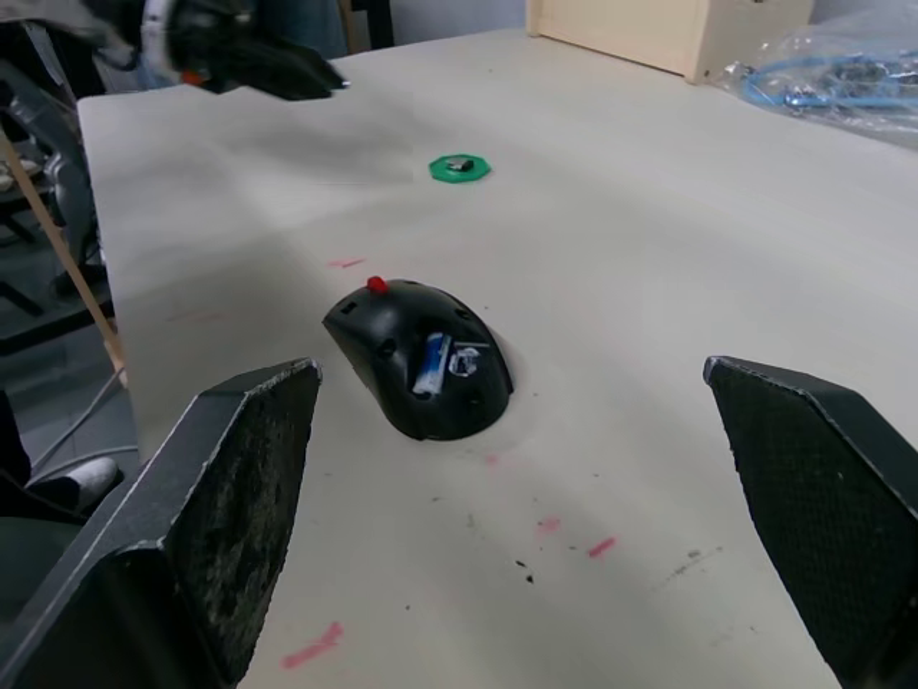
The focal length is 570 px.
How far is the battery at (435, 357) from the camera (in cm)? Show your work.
Actual size ≈ 2.9 cm
Edges: (424, 397), (442, 333)
Size in the image = √((442 - 424)² + (397 - 333)²) = 66 px
Depth = focal length · actual size / size in the image = 570 · 2.9 / 66 = 25.0 cm
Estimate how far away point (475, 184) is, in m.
0.431
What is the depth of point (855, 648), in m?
0.066
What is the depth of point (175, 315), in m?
0.318
